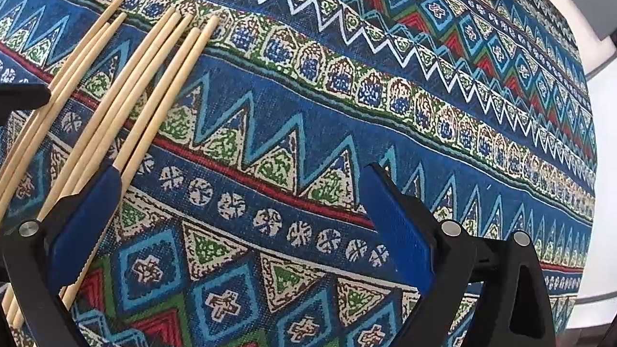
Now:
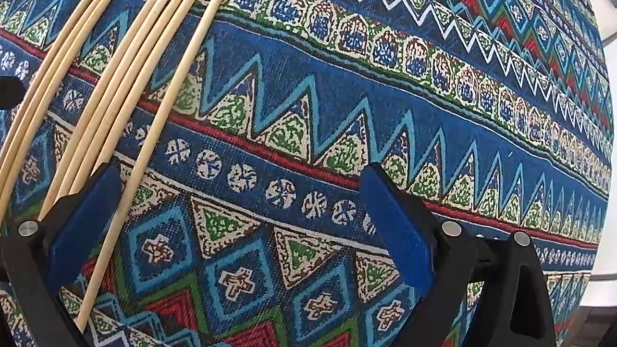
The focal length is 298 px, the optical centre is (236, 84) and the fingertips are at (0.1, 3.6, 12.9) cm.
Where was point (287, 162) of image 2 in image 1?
[274, 193]
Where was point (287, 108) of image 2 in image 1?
[275, 143]
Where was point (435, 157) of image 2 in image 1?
[414, 190]
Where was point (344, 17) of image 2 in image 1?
[333, 59]
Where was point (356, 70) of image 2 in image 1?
[341, 110]
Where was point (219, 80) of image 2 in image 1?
[213, 114]
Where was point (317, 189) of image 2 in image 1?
[302, 219]
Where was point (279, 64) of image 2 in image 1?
[270, 102]
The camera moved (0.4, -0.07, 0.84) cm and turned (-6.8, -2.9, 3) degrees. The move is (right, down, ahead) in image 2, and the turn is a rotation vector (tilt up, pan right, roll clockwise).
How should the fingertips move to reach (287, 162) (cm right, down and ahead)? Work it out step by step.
In image 1: (274, 193)
Lens distortion: small
With the camera's turn undone = (274, 193) rotated by (6.8, 2.9, -3) degrees = (292, 153)
Disparity in y = 153 - 162 = -9 px, too small to triangulate
Depth: about 11.7 cm
Right of the camera: about 2.1 cm
Down from the camera: about 3.2 cm
Offset = (right, down, depth) - fingertips = (2.1, 3.2, 11.7) - (0.1, 3.6, 12.9) = (2.0, -0.4, -1.2) cm
Between the fingers? yes
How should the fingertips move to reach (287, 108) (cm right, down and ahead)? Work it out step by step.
In image 1: (275, 143)
Lens distortion: small
With the camera's turn undone = (275, 143) rotated by (6.8, 2.9, -3) degrees = (292, 105)
Disparity in x = 292 - 287 = 5 px, too small to triangulate
Depth: about 12.5 cm
Right of the camera = (x - centre x) * depth / focal length = (287 - 236) * 12.5 / 298 = 2.1 cm
Down from the camera = (y - centre y) * depth / focal length = (108 - 84) * 12.5 / 298 = 1.0 cm
Offset = (right, down, depth) - fingertips = (2.1, 1.0, 12.5) - (0.1, 3.6, 12.9) = (2.0, -2.6, -0.4) cm
Between the fingers? no
